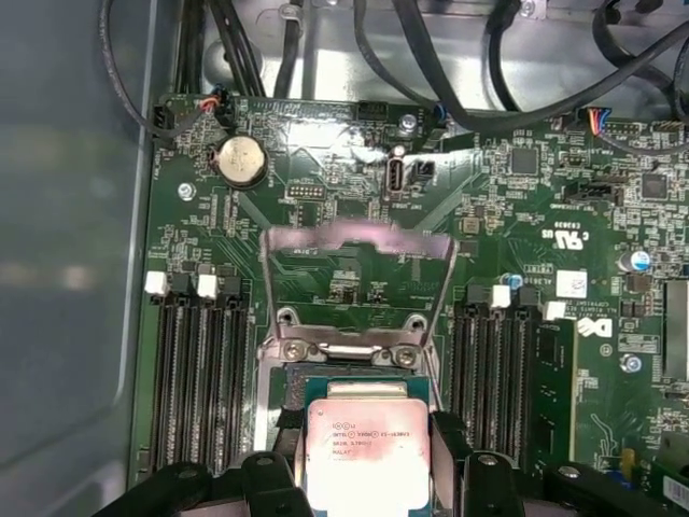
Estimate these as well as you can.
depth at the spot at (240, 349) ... 181 mm
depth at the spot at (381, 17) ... 205 mm
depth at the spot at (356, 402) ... 151 mm
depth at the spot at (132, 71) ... 170 mm
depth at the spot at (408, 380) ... 155 mm
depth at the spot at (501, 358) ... 180 mm
